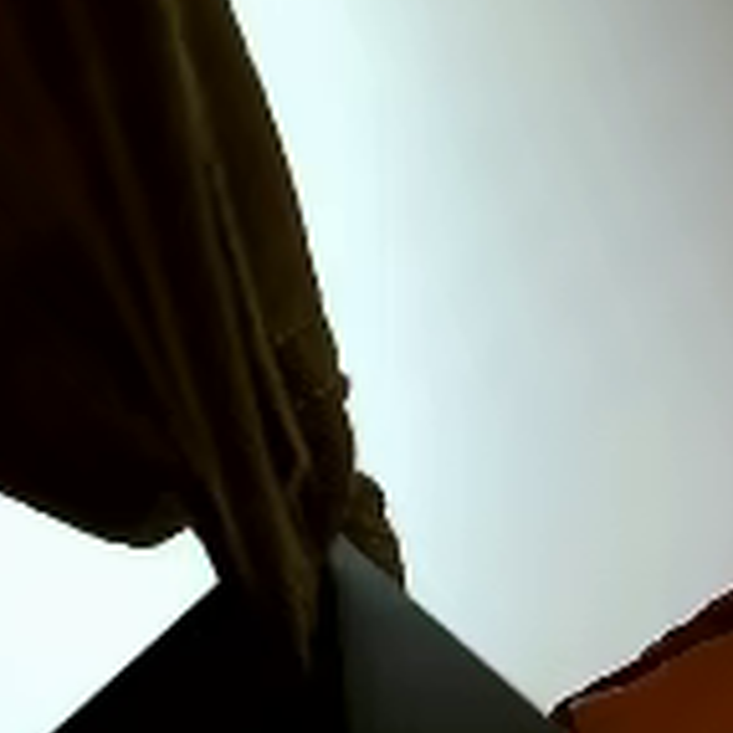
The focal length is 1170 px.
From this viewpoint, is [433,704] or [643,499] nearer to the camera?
[433,704]

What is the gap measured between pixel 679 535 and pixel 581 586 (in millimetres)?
54

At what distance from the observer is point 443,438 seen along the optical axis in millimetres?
514

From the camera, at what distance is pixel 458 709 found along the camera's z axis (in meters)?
0.112

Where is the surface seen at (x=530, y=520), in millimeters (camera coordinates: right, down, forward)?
(73, 69, 534)

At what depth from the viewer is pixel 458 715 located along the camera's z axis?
11.1 cm

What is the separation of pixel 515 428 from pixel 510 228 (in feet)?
0.288

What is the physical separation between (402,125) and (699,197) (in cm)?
14.7

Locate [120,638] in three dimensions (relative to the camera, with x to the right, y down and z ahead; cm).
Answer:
(-10.1, 11.2, 47.4)

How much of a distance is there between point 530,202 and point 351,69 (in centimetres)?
9.8

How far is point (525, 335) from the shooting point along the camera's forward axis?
52.1cm

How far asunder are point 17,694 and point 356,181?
0.249 metres

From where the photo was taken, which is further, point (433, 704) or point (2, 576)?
point (2, 576)

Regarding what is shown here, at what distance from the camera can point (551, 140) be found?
0.514m

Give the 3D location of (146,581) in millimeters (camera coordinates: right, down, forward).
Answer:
(-90, 88, 474)

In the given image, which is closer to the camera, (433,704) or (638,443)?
(433,704)

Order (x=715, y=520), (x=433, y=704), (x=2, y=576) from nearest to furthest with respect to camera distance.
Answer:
(x=433, y=704) < (x=2, y=576) < (x=715, y=520)

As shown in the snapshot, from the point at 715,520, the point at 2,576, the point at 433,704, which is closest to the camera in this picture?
the point at 433,704

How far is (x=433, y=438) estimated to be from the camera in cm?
51.1

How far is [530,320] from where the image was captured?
20.52 inches

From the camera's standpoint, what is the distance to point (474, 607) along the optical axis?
1.735ft

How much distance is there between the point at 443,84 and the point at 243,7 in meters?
0.090

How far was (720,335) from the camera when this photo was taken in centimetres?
55.7
